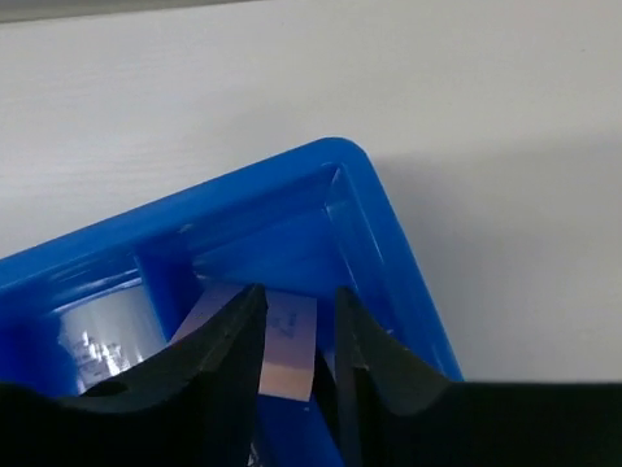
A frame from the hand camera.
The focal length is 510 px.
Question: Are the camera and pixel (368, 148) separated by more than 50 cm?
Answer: No.

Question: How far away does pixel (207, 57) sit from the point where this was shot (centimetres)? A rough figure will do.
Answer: 26

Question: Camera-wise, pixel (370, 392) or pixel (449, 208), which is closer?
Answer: pixel (370, 392)

